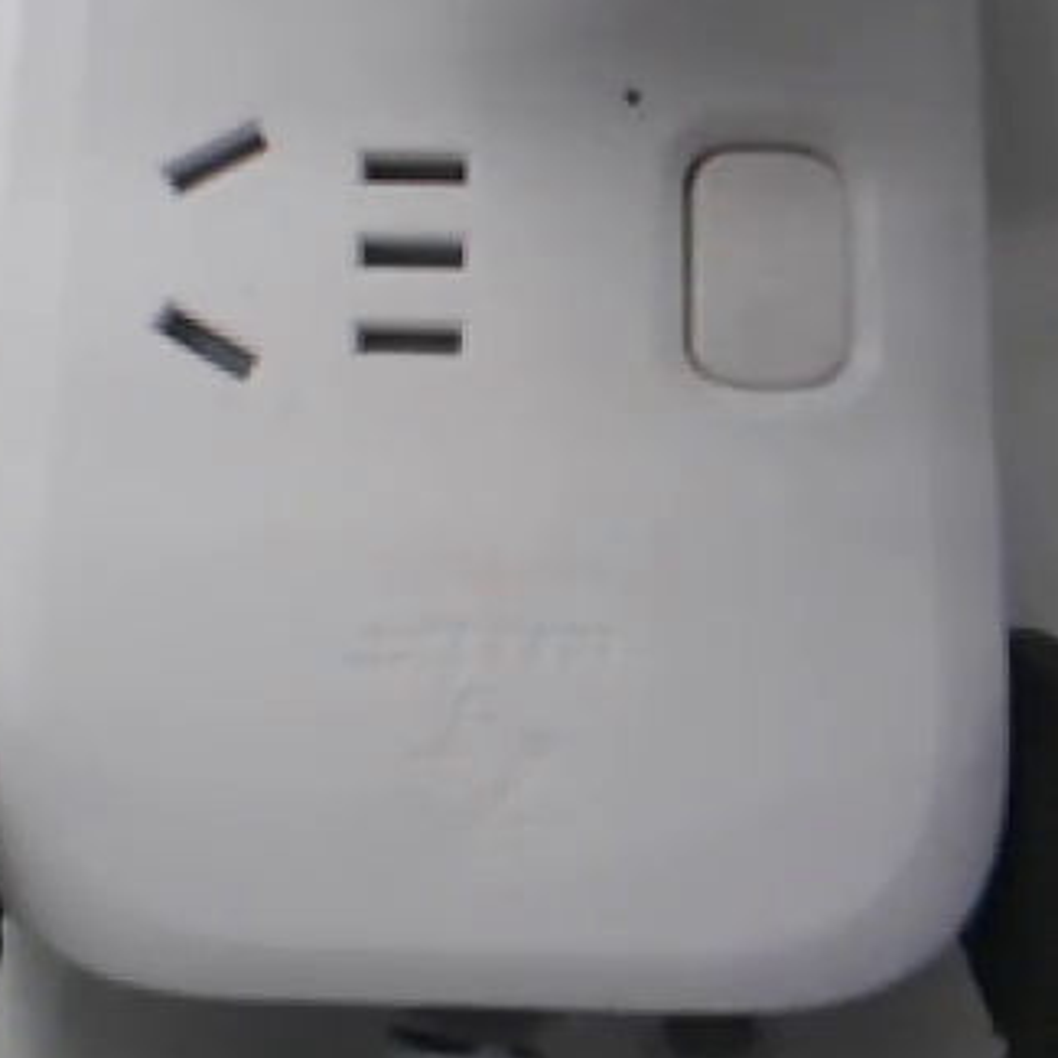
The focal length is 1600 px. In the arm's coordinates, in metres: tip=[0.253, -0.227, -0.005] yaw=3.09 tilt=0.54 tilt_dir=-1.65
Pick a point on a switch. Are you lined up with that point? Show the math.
Switch: pixel (773, 284)
Going straight down, the gripper lands at: (488, 820)
Offset right in the picture ≈ 0.019 m
Offset up in the picture ≈ 0.037 m
Picture right, in the arm's axes = (cos(yaw), sin(yaw)) = (cos(3.09), sin(3.09)) = (-0.999, 0.052)
Picture up, in the arm's axes = (-sin(yaw), cos(yaw)) = (-0.052, -0.999)
Move = offset right × picture right + offset up × picture up = 0.019 × (-0.999, 0.052) + 0.037 × (-0.052, -0.999) = (-0.021, -0.036) m
Target = tip + move = (0.253, -0.227) + (-0.021, -0.036) = (0.232, -0.263) m
Length of the move = √((-0.021)² + (-0.036)²) = 0.042 m
Lined up (within 0.02 m)? 0.042 ≥ 0.02, so no
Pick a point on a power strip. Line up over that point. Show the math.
Power strip: pixel (489, 620)
Going straight down, the gripper lands at: (488, 820)
Offset right in the picture ≈ 0.000 m
Offset up in the picture ≈ 0.014 m
Picture right, in the arm's axes = (cos(yaw), sin(yaw)) = (cos(3.09), sin(3.09)) = (-0.999, 0.052)
Picture up, in the arm's axes = (-sin(yaw), cos(yaw)) = (-0.052, -0.999)
Move = offset right × picture right + offset up × picture up = 0.000 × (-0.999, 0.052) + 0.014 × (-0.052, -0.999) = (-0.001, -0.014) m
Target = tip + move = (0.253, -0.227) + (-0.001, -0.014) = (0.252, -0.241) m
Length of the move = √((-0.001)² + (-0.014)²) = 0.014 m
Lined up already (within 0.02 m)? 0.014 < 0.02, so yes
